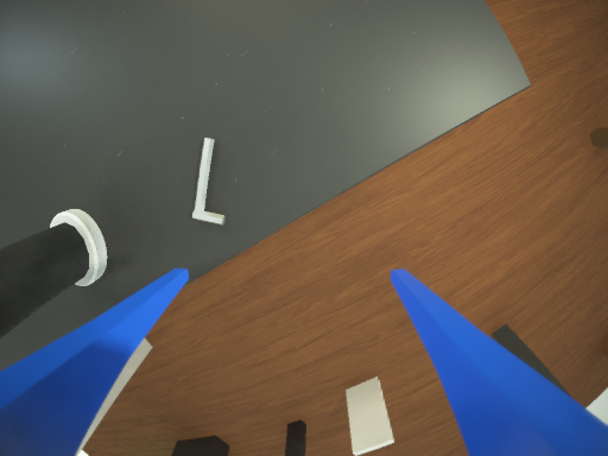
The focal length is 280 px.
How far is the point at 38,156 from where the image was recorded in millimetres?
232

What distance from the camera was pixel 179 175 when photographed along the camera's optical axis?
9.33 inches

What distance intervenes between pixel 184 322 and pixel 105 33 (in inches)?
56.48

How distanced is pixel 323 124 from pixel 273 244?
40.48 inches

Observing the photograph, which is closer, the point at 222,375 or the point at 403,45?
the point at 403,45

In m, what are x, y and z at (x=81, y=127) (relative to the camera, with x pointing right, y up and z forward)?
(-0.240, 0.108, 0.224)

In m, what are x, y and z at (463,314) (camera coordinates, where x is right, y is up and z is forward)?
(0.864, -0.465, 1.307)

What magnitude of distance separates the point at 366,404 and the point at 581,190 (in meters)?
1.776

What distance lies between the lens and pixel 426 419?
5.111 ft

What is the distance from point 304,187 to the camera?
0.237m

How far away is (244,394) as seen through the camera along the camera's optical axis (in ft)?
4.919

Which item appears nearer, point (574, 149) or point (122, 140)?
point (122, 140)

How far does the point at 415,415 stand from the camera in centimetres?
153.7

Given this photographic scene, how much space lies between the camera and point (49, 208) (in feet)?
0.819

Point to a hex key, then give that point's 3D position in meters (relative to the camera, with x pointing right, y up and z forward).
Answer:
(203,185), at (-0.087, 0.036, 0.231)

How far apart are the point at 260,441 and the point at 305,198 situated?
7.065ft

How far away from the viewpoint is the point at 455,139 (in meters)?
1.077

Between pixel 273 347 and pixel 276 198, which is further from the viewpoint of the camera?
pixel 273 347
